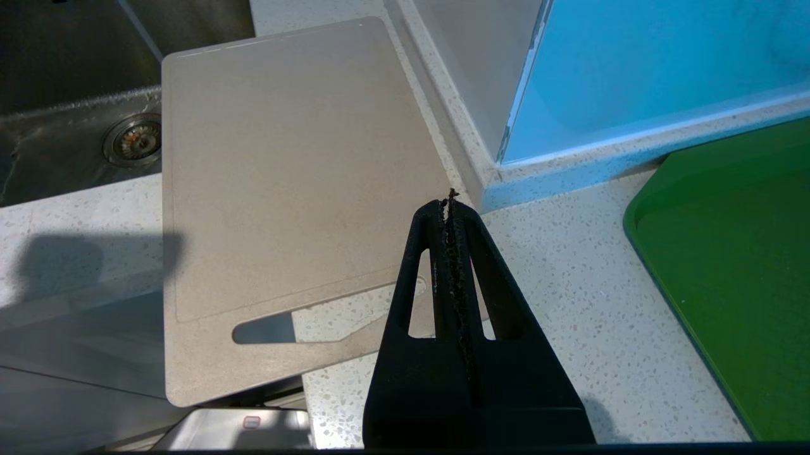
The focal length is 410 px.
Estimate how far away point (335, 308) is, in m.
0.313
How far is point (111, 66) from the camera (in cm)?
65.9
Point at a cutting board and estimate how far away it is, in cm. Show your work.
Location: (305, 171)
Edges: (164, 232), (447, 180)
Apparent span = sqrt((447 - 164)^2 + (232 - 180)^2) = 288 px
True span ≈ 24.7 cm
Distance = focal length * true span / apparent span = 410 * 24.7 / 288 = 35.2 cm
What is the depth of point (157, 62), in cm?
67.7
